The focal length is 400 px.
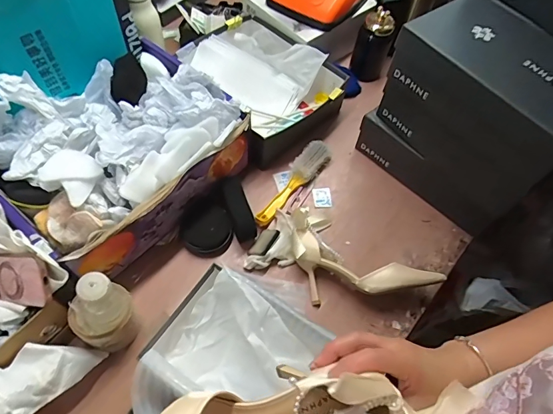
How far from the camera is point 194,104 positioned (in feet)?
2.15

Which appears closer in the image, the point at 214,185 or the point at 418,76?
the point at 418,76

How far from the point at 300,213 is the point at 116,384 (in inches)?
15.79

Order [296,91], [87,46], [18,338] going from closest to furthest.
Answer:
[18,338] < [87,46] < [296,91]

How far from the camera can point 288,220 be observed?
0.75 m

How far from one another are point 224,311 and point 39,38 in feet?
1.68

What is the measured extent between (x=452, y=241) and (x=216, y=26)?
2.300 feet

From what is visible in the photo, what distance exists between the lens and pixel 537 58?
1.951 feet

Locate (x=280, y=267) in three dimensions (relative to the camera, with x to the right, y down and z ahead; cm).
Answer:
(0.8, 11.1, 71.5)

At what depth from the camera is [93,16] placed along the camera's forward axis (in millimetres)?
665

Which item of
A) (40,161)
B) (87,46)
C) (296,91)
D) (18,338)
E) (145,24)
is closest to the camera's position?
(18,338)

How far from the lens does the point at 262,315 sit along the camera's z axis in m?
0.56

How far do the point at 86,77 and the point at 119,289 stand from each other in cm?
39.2

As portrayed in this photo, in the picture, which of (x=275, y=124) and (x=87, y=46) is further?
(x=275, y=124)

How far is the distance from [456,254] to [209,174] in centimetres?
48.0

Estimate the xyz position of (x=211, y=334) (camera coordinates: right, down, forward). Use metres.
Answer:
(-0.100, 0.197, 0.604)

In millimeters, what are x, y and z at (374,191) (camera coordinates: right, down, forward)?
(200, -31, 815)

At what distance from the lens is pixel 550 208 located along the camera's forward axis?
41.11 inches

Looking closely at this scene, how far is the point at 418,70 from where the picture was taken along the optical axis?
2.115 feet

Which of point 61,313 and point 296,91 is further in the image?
point 296,91

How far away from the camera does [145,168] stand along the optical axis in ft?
2.01

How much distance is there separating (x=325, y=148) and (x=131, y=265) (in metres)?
0.44

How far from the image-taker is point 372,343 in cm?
37.5
